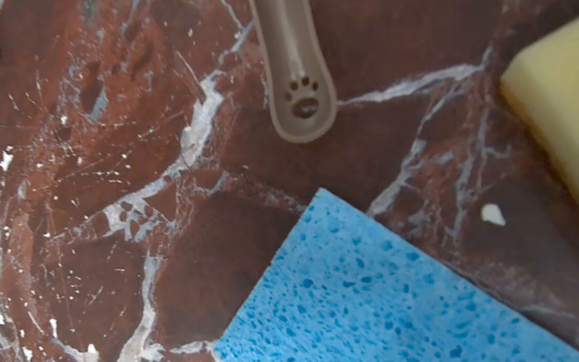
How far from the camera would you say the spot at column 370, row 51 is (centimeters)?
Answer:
about 14.9 cm
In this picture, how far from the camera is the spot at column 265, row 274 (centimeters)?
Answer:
about 13.5 cm
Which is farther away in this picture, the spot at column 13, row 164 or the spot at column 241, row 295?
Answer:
the spot at column 13, row 164
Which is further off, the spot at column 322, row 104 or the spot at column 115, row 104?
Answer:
the spot at column 115, row 104
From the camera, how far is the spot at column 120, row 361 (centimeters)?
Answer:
about 15.8 cm
